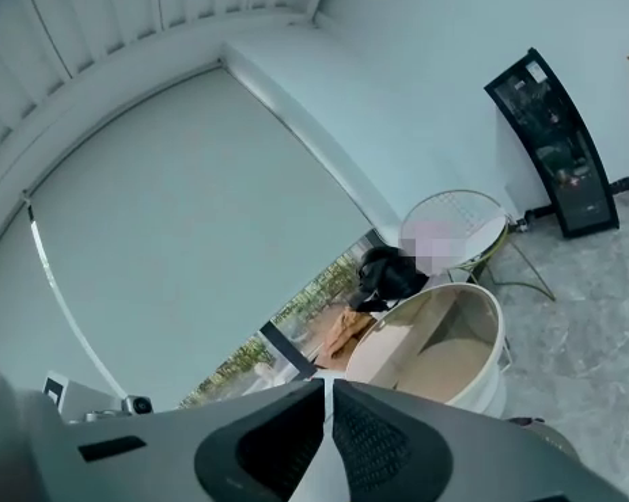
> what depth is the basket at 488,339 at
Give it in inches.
23.4
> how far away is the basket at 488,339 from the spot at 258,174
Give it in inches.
56.7
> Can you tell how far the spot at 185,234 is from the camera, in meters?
1.022
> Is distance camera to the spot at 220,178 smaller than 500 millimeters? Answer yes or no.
No
